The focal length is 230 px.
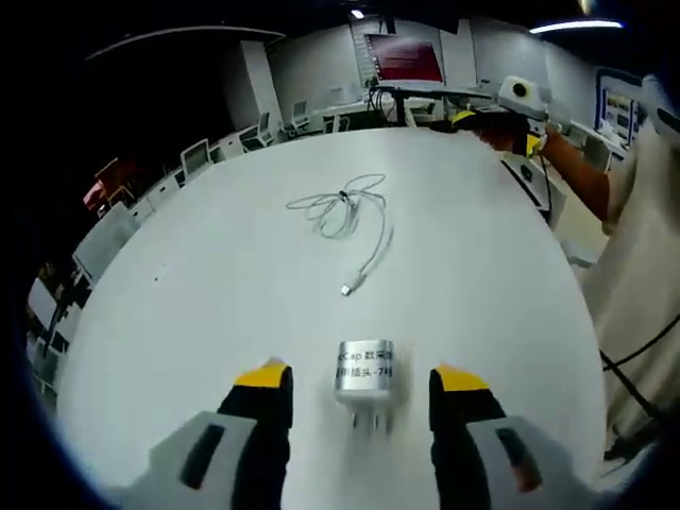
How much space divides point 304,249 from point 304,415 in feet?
0.603

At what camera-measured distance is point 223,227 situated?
0.350 m

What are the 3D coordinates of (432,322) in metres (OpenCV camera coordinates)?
(0.062, 0.048, 0.169)

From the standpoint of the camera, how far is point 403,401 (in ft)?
0.427

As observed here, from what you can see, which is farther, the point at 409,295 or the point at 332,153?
the point at 332,153

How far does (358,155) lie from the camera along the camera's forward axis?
476 mm

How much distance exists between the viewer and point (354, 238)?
0.260 m

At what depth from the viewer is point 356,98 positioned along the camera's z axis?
6.016ft

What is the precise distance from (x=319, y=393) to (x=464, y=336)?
11.9 centimetres

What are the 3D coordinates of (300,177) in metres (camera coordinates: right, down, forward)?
(-0.117, -0.177, 0.434)

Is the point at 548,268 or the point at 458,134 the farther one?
the point at 458,134

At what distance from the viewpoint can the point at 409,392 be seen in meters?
0.133

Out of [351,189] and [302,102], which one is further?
[302,102]

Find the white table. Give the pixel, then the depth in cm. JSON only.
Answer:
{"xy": [191, 320], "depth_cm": 20.9}

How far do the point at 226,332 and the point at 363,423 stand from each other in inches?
6.23

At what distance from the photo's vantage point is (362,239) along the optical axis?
0.840 ft

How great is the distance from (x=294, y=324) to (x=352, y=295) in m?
0.058

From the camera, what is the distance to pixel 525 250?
0.199 m
